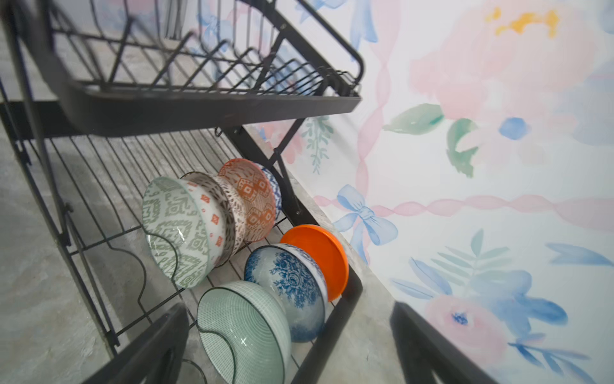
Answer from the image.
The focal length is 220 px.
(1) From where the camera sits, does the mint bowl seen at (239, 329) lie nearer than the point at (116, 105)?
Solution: No.
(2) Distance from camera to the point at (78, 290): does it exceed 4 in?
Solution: Yes.
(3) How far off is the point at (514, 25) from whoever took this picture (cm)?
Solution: 27.7 cm.
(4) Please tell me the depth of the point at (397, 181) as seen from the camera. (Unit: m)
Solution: 0.408 m.
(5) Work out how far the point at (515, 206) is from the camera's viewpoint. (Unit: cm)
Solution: 32.5 cm.
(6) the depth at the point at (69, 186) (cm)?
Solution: 26.9 cm.
